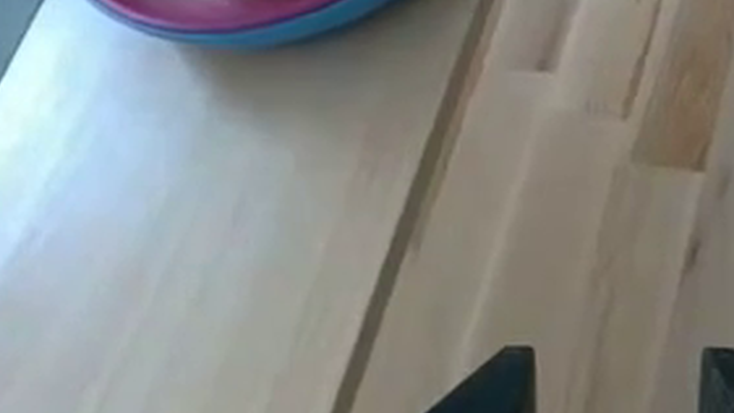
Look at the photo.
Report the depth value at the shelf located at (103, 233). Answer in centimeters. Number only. 33.4
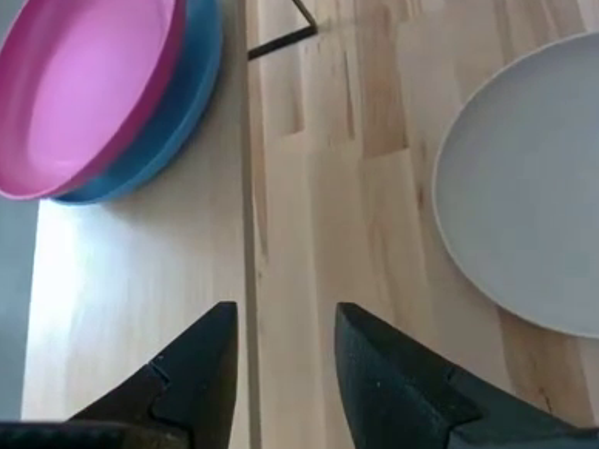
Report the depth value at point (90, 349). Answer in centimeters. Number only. 32.7
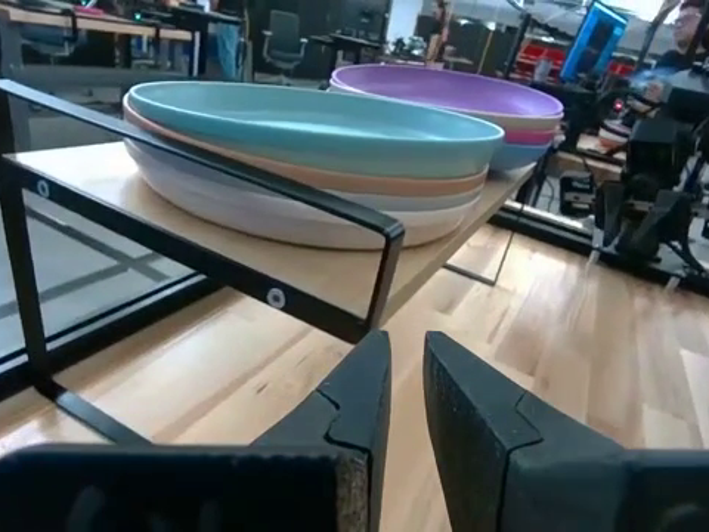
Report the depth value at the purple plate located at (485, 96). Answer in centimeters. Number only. 46.0
